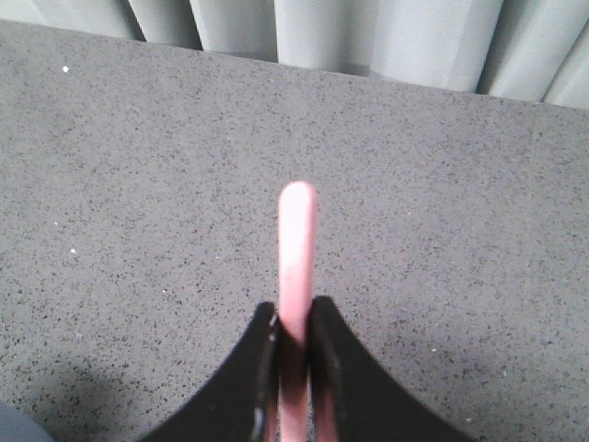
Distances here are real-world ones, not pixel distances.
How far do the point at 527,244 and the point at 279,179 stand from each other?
0.611 ft

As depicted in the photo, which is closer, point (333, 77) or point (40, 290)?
point (40, 290)

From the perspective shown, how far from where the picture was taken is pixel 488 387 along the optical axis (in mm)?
268

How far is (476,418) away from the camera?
25.9 cm

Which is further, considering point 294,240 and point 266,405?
point 294,240

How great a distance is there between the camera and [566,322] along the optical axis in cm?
28.6

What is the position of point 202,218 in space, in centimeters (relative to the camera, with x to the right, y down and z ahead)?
(-6.8, 0.6, 34.7)

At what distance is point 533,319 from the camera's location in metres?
0.288

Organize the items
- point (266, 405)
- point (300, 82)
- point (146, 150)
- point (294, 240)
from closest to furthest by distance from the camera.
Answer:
point (266, 405) < point (294, 240) < point (146, 150) < point (300, 82)

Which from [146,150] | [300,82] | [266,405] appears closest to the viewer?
[266,405]

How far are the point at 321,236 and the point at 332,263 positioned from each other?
0.078 ft

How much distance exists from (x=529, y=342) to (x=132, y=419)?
24.4cm

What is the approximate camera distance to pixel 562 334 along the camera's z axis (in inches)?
11.09

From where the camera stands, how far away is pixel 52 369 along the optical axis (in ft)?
0.951

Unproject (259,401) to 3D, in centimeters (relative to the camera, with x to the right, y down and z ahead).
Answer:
(-0.5, 3.0, 7.1)

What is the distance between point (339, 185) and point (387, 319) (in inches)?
4.40

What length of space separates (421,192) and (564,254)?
0.338 feet

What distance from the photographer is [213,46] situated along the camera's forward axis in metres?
0.467

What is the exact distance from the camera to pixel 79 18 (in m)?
0.476

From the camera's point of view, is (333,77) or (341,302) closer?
(341,302)

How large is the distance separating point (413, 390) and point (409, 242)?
0.100 metres

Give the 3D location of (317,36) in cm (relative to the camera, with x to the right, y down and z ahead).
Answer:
(2.3, -15.9, 41.7)

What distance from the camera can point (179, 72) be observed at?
0.443m
